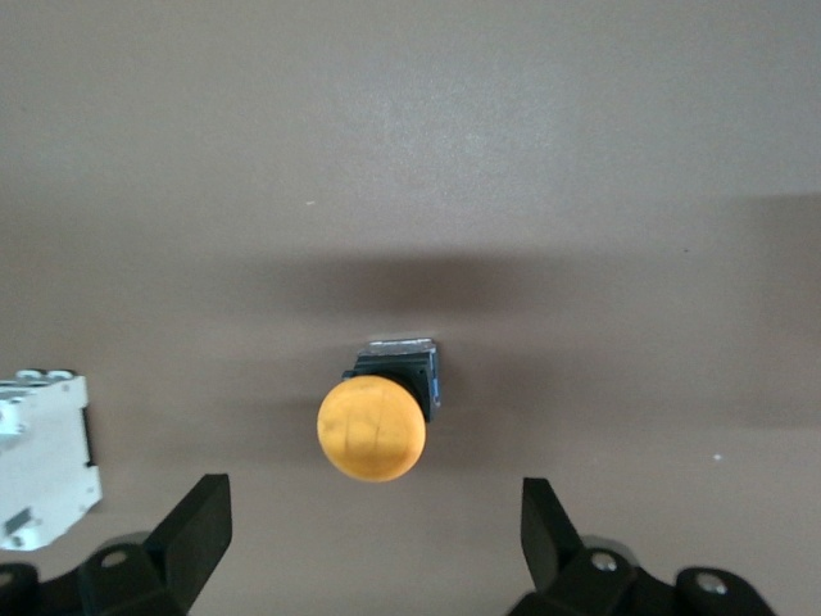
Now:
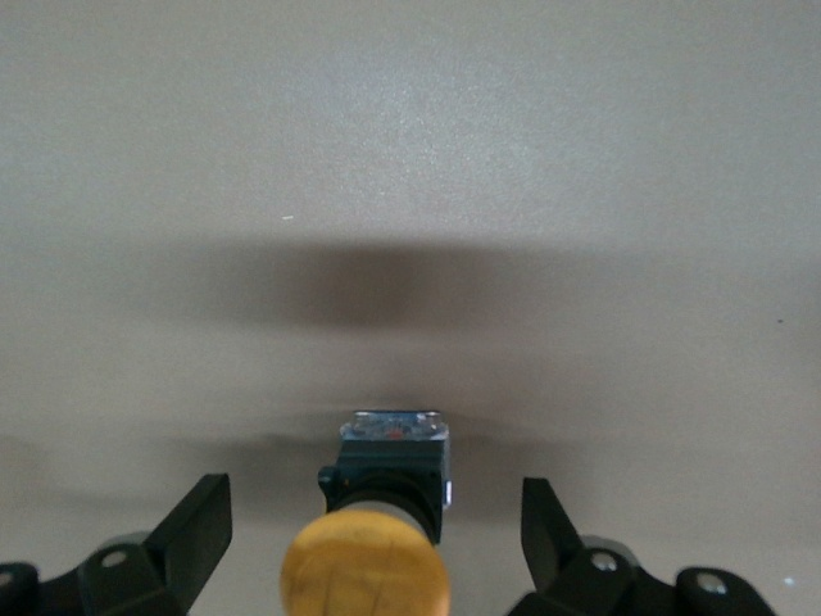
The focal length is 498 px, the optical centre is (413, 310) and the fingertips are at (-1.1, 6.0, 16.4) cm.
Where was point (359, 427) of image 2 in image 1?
[372, 350]
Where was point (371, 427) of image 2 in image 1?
[380, 350]
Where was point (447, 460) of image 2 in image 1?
[433, 363]
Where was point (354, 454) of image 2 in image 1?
[366, 363]
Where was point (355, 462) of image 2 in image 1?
[367, 367]
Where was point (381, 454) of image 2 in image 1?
[385, 362]
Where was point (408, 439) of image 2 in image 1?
[405, 353]
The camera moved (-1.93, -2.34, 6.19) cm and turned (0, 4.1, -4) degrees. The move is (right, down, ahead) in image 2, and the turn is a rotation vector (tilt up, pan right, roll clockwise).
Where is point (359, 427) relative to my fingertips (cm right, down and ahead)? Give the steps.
Same point in image 1: (372, 350)
Lens distortion: small
With the camera's turn undone = (372, 350) rotated by (0, -4.1, 4) degrees = (333, 346)
Parallax in y = 346 − 427 = -81 px
Pixels from centre = 346 − 310 = 36 px
Depth = (focal length × move down − pixels from centre × move ahead) ÷ parallax = (498 × (-2.34) − 36 × 6.19) ÷ (-81) = (-1165.32 − 222.84) ÷ (-81) = -1388.16 ÷ (-81) = 17.1 cm
Right of the camera = (x − centre x) × depth ÷ focal length = (359 − 413) × 17.1 ÷ 498 = -1.9 cm
Down from the camera = (y − centre y) × depth ÷ focal length = (427 − 310) × 17.1 ÷ 498 = 4.0 cm
Offset = (right, down, depth) − fingertips = (-1.9, 4.0, 17.1) − (-1.1, 6.0, 16.4) = (-0.8, -2.0, 0.7) cm
If I closed now, would that point be between the fingertips? maybe
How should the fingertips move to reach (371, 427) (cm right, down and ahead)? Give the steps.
Same point in image 1: (380, 350)
Lens distortion: small
With the camera's turn undone = (380, 350) rotated by (0, -4.1, 4) degrees = (341, 347)
Parallax in y = 347 − 427 = -80 px
Pixels from centre = 347 − 310 = 37 px
Depth = (focal length × move down − pixels from centre × move ahead) ÷ parallax = (498 × (-2.34) − 37 × 6.19) ÷ (-80) = (-1165.32 − 229.03) ÷ (-80) = -1394.35 ÷ (-80) = 17.4 cm
Right of the camera = (x − centre x) × depth ÷ focal length = (371 − 413) × 17.4 ÷ 498 = -1.5 cm
Down from the camera = (y − centre y) × depth ÷ focal length = (427 − 310) × 17.4 ÷ 498 = 4.1 cm
Offset = (right, down, depth) − fingertips = (-1.5, 4.1, 17.4) − (-1.1, 6.0, 16.4) = (-0.4, -1.9, 1.0) cm
If I closed now, would that point be between the fingertips? maybe
